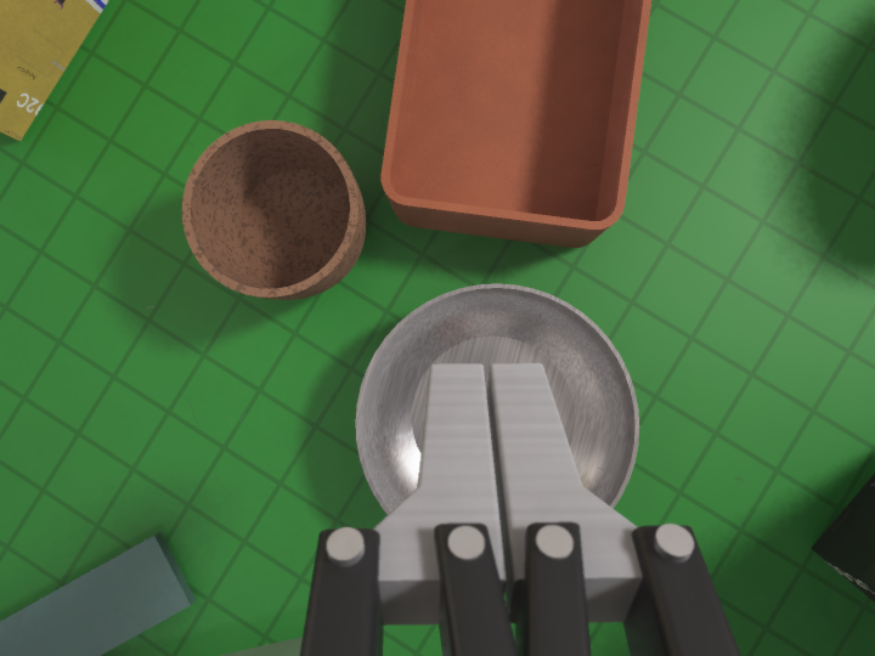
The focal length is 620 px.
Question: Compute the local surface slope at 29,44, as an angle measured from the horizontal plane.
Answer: 90 degrees

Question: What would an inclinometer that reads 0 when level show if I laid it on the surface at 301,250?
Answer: 0 degrees

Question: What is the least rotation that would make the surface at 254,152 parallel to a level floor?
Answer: 86 degrees

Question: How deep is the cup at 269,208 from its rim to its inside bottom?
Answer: 29 millimeters

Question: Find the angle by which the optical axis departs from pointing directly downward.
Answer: 3 degrees

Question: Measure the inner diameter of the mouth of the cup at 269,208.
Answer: 44 millimeters

